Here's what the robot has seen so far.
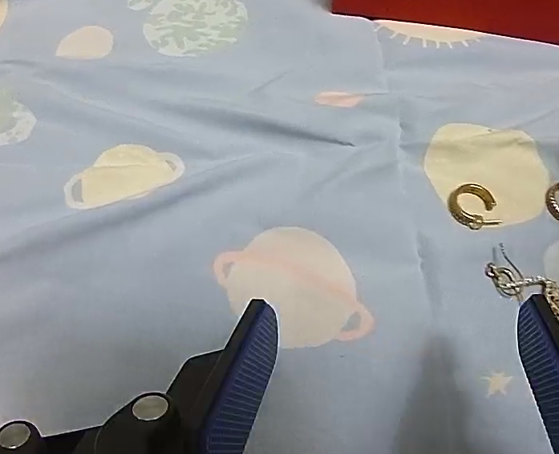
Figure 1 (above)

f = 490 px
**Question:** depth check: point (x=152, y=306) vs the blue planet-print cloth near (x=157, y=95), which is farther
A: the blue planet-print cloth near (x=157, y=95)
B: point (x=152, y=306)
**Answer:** A

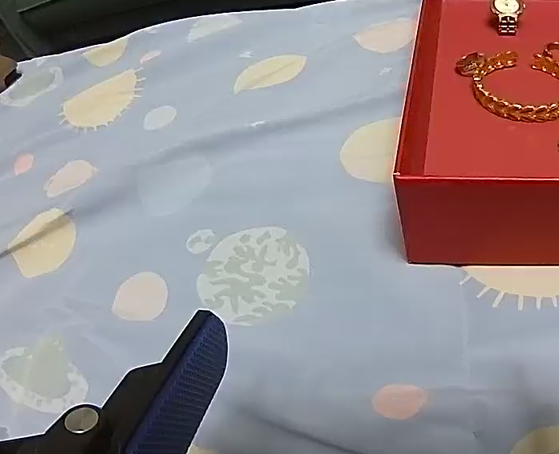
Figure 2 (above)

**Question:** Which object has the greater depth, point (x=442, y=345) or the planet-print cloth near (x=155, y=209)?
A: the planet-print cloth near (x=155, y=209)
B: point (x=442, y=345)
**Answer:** A

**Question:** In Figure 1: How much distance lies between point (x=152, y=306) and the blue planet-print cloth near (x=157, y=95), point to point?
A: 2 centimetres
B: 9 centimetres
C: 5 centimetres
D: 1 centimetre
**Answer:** B

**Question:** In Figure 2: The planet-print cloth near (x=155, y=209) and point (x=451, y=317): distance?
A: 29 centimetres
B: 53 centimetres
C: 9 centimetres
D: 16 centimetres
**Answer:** D

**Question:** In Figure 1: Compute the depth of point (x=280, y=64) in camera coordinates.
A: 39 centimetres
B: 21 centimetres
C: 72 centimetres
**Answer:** B

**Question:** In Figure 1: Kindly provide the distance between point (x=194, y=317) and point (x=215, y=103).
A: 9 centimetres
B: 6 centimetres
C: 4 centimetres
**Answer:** A

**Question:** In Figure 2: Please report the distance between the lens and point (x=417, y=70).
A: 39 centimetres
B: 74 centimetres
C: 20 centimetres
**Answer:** C

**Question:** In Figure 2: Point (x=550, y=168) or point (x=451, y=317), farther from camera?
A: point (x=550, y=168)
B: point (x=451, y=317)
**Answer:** A

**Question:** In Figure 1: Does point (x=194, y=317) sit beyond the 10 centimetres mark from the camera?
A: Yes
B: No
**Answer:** A

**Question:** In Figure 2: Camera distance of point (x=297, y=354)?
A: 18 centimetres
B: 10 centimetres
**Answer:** A

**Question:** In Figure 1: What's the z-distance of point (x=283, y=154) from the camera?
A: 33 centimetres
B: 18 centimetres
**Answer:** B

